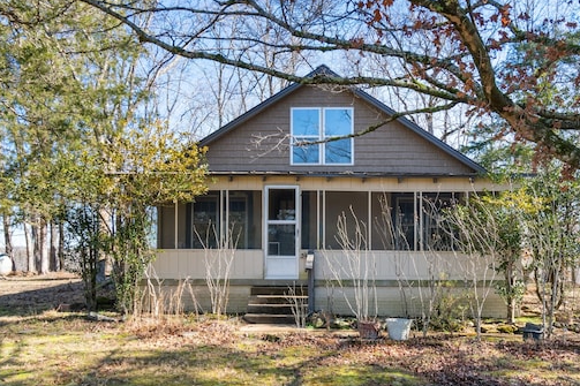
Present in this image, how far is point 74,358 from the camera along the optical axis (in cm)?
751

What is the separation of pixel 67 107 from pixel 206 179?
330cm

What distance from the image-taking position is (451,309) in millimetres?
9342

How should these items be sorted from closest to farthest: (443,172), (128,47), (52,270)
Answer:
1. (128,47)
2. (443,172)
3. (52,270)

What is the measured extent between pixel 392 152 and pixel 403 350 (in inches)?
270

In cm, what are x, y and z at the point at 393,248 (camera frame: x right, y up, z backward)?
(262, -140, -1226)

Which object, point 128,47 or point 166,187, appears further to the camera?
point 166,187

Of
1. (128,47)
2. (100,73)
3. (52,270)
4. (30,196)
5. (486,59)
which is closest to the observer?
(486,59)

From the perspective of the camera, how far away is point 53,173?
10453 millimetres

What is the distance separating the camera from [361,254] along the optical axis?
11.3 meters

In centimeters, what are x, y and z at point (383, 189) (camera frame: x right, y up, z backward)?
(221, 8, -1153)

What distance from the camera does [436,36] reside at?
413 centimetres

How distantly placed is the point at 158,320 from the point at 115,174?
3155mm

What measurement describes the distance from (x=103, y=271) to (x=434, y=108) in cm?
1580

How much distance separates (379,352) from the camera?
7863 mm

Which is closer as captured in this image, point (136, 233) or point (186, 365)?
point (186, 365)

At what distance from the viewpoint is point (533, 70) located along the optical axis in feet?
16.0

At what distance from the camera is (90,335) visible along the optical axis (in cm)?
913

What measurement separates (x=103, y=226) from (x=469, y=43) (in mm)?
9486

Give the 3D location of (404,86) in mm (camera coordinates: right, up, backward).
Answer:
(1105, 1023, -4745)

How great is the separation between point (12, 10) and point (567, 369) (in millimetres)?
10107

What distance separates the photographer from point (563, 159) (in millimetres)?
3969

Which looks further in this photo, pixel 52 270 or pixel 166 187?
pixel 52 270
